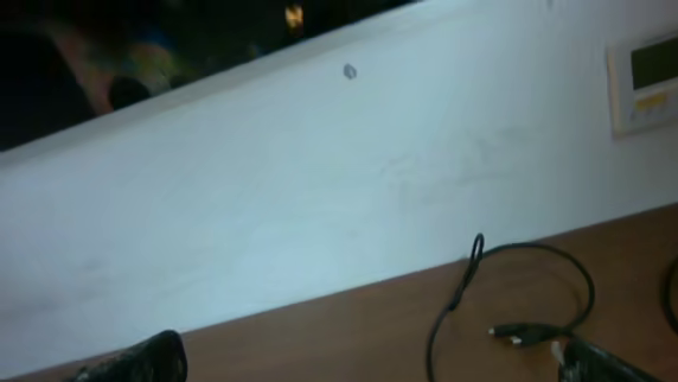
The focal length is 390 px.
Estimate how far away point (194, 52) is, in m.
0.547
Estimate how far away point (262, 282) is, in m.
0.670
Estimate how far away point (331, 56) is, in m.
0.534
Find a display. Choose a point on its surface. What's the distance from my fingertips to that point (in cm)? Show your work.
Where the fingertips would meet: at (375, 354), depth ≈ 9.5 cm
Display: at (664, 65), depth ≈ 51.8 cm
Ahead = object depth - fingertip depth = 51.8 - 9.5 = 42.3 cm
Right of the fingertips ≈ 39.2 cm
Down from the fingertips ≈ -23.5 cm
Total distance = √(ahead² + right² + down²) = √(42.3² + 39.2² + (-23.5)²) = 62.3 cm
